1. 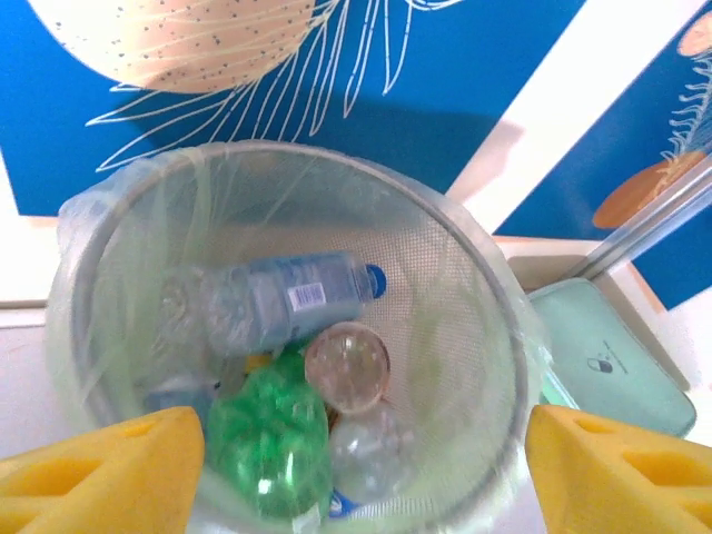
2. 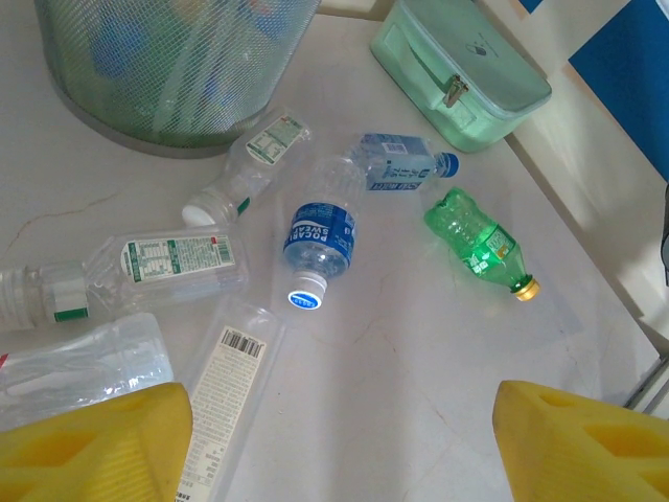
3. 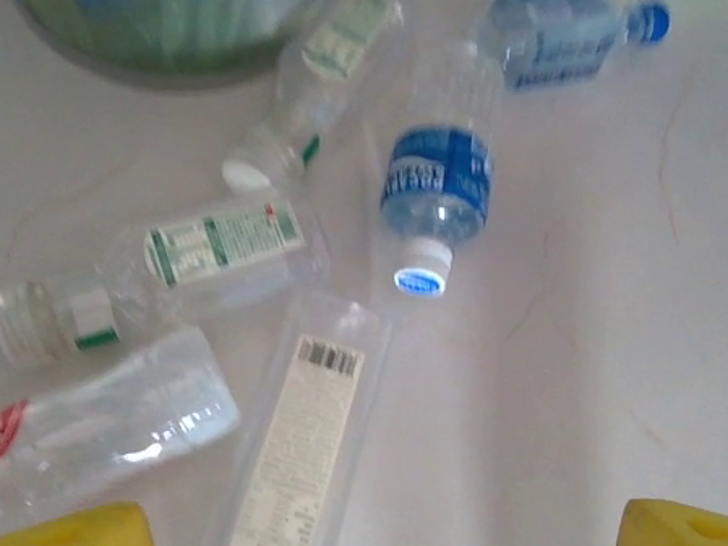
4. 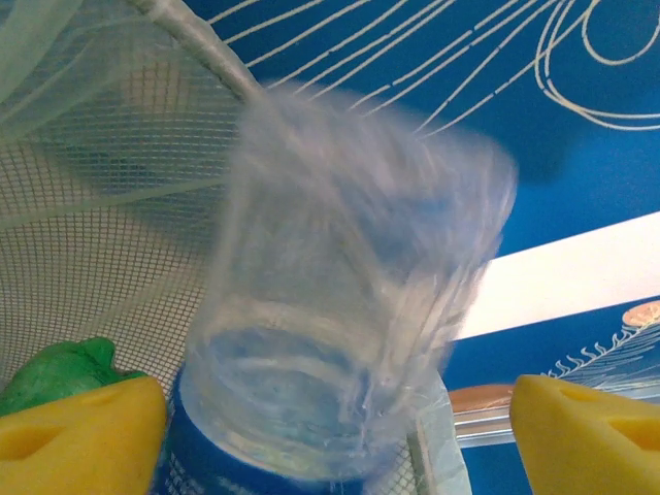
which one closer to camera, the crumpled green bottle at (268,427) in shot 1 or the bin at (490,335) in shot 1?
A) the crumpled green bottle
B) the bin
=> A
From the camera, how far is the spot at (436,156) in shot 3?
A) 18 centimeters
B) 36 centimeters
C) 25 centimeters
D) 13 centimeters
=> B
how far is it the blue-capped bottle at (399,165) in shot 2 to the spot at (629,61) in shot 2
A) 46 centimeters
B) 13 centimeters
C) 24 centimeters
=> A
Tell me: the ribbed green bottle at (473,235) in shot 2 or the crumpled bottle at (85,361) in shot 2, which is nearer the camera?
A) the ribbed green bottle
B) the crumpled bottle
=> B
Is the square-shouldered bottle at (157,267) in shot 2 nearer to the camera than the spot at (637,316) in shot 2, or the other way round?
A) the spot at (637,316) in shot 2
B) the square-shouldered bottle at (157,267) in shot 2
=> B
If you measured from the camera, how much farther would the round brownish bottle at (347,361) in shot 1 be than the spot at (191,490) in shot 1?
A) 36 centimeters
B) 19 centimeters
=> B
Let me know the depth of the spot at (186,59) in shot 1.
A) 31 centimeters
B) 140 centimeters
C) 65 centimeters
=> A
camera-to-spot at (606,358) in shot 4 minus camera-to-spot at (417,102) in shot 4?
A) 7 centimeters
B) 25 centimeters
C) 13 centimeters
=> B
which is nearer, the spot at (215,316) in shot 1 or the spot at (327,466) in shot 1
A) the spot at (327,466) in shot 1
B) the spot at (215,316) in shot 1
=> A
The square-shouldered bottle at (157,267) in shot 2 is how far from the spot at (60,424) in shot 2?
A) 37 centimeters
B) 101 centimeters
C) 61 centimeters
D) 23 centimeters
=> D
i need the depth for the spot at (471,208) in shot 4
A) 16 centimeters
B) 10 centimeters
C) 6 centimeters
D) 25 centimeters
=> D
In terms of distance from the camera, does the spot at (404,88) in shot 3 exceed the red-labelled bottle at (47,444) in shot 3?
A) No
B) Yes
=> B
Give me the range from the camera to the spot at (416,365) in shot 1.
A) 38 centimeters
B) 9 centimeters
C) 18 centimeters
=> A
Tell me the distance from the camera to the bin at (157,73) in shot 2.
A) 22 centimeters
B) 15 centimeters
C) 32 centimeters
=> C
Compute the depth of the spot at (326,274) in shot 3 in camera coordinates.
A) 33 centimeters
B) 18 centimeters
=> A
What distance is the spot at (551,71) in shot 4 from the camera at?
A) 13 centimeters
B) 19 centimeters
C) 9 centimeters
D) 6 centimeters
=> B
